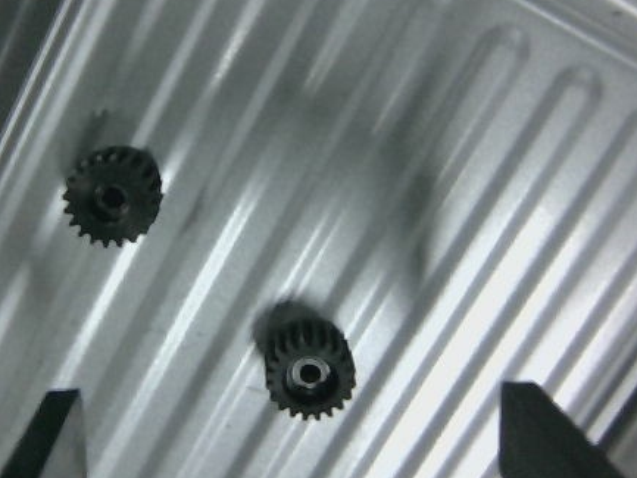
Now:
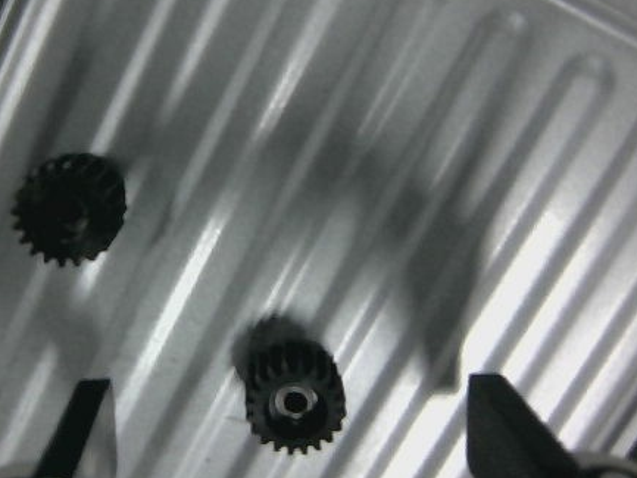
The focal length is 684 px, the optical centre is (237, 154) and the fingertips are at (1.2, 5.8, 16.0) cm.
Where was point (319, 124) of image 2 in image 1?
[338, 124]
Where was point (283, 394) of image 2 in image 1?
[299, 366]
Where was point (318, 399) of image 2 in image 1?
[331, 371]
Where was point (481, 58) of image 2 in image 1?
[484, 67]
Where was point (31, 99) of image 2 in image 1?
[80, 97]
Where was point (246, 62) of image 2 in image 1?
[273, 68]
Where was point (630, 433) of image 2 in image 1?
[611, 408]
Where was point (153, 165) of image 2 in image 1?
[187, 158]
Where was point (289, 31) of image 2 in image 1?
[312, 41]
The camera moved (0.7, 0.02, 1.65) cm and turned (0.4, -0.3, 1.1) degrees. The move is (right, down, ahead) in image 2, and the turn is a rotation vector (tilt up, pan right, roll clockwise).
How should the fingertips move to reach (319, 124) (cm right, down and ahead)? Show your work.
Same point in image 1: (338, 124)
Lens distortion: small
Without the rotation = (338, 124) rotated by (-0.4, 0.3, -1.1) degrees = (341, 127)
Shift in x = 341 - 319 = 22 px
Pixels from centre = 341 - 237 = 104 px
Depth = (focal length * move right - pixels from centre * move ahead) / shift = (684 * 0.7 - 104 * 1.65) / 22 = (478.8 - 171.6) / 22 = 307.2 / 22 = 14.0 cm
Right of the camera = (x - centre x) * depth / focal length = (319 - 237) * 14.0 / 684 = 1.7 cm
Down from the camera = (y - centre y) * depth / focal length = (124 - 154) * 14.0 / 684 = -0.6 cm
From the fingertips = (right, down, depth) - fingertips = (1.7, -0.6, 14.0) - (1.2, 5.8, 16.0) = (0.5, -6.4, -2.0) cm
Between the fingers? no
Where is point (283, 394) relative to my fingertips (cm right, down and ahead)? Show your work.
Same point in image 1: (299, 366)
Lens distortion: small
Without the rotation = (299, 366) rotated by (-0.4, 0.3, -1.1) degrees = (307, 370)
Shift in x = 307 - 283 = 24 px
Pixels from centre = 307 - 237 = 70 px
Depth = (focal length * move right - pixels from centre * move ahead) / shift = (684 * 0.7 - 70 * 1.65) / 24 = (478.8 - 115.5) / 24 = 363.3 / 24 = 15.1 cm
Right of the camera = (x - centre x) * depth / focal length = (283 - 237) * 15.1 / 684 = 1.0 cm
Down from the camera = (y - centre y) * depth / focal length = (394 - 154) * 15.1 / 684 = 5.3 cm
From the fingertips = (right, down, depth) - fingertips = (1.0, 5.3, 15.1) - (1.2, 5.8, 16.0) = (-0.2, -0.5, -0.9) cm
Between the fingers? yes
